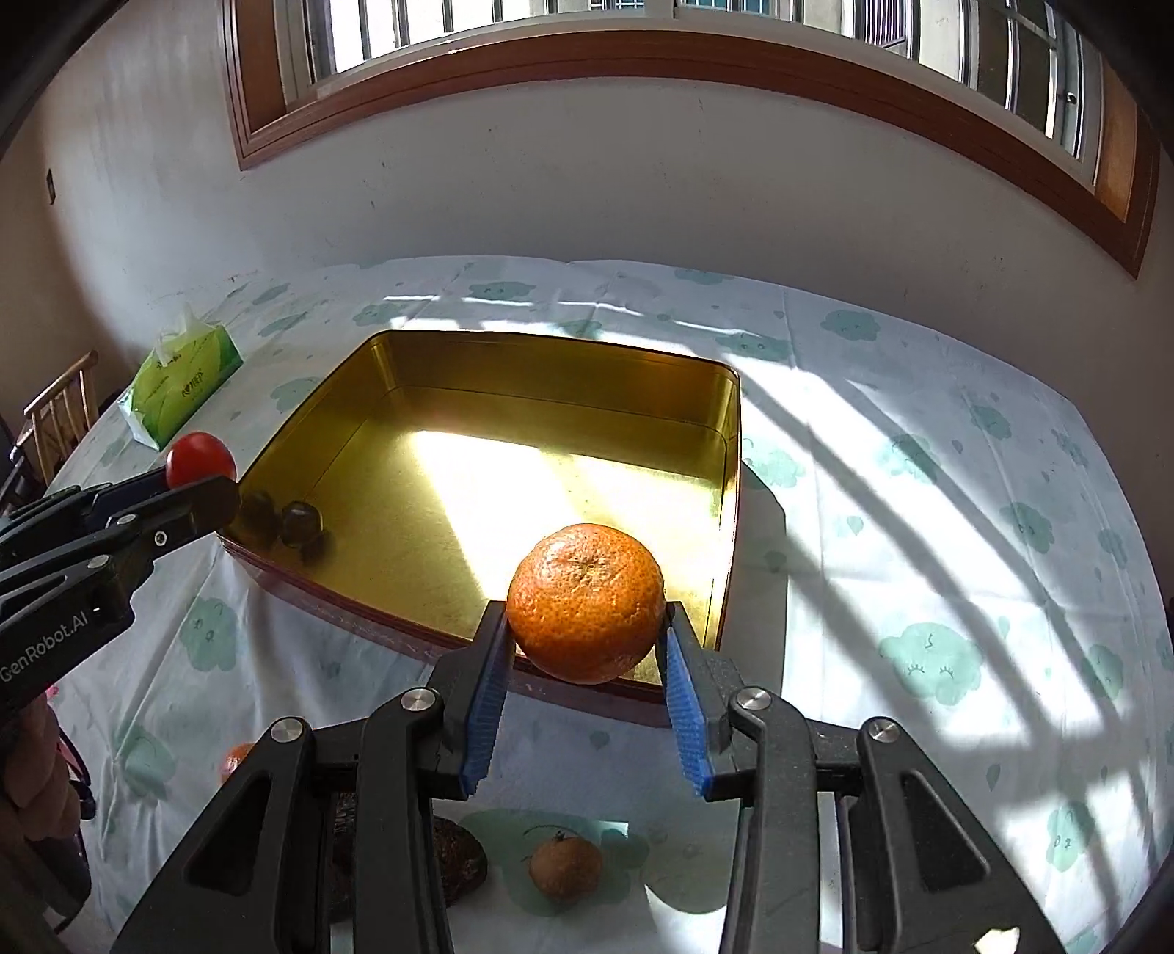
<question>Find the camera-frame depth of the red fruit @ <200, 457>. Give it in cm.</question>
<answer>11.6 cm</answer>
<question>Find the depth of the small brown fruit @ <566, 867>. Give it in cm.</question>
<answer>11.0 cm</answer>
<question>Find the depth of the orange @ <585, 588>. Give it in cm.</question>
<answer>10.2 cm</answer>
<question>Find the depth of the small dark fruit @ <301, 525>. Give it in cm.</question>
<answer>20.9 cm</answer>
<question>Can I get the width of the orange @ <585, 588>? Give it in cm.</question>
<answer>3.8 cm</answer>
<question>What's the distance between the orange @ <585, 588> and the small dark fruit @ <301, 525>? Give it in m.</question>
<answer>0.187 m</answer>
